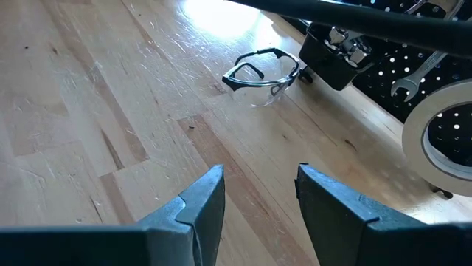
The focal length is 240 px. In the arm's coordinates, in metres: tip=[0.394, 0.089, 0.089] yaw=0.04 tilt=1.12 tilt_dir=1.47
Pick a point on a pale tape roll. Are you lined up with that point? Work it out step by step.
Pale tape roll: pixel (448, 174)
Where the gripper would land if lowered vertically: (214, 246)
Offset right in the picture: about 0.238 m
Offset up in the picture: about 0.081 m
Picture right, in the arm's axes = (cos(yaw), sin(yaw)) = (cos(0.04), sin(0.04)) = (0.999, 0.040)
Picture up, in the arm's axes = (-sin(yaw), cos(yaw)) = (-0.040, 0.999)
Move = offset right * picture right + offset up * picture up = 0.238 * (0.999, 0.040) + 0.081 * (-0.040, 0.999) = (0.235, 0.090) m
Goal = tip + move = (0.394, 0.089) + (0.235, 0.090) = (0.629, 0.179) m
Length of the move = sqrt(0.235^2 + 0.090^2) = 0.252 m
Lined up (within 0.02 m)? 0.252 >= 0.02, so no
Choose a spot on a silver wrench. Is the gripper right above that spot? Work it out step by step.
Silver wrench: pixel (408, 82)
Where the gripper would land if lowered vertically: (214, 246)
Offset right in the picture: about 0.215 m
Offset up in the picture: about 0.190 m
Picture right, in the arm's axes = (cos(yaw), sin(yaw)) = (cos(0.04), sin(0.04)) = (0.999, 0.040)
Picture up, in the arm's axes = (-sin(yaw), cos(yaw)) = (-0.040, 0.999)
Move = offset right * picture right + offset up * picture up = 0.215 * (0.999, 0.040) + 0.190 * (-0.040, 0.999) = (0.207, 0.198) m
Goal = tip + move = (0.394, 0.089) + (0.207, 0.198) = (0.601, 0.287) m
Length of the move = sqrt(0.207^2 + 0.198^2) = 0.286 m
Lined up (within 0.02 m)? 0.286 >= 0.02, so no
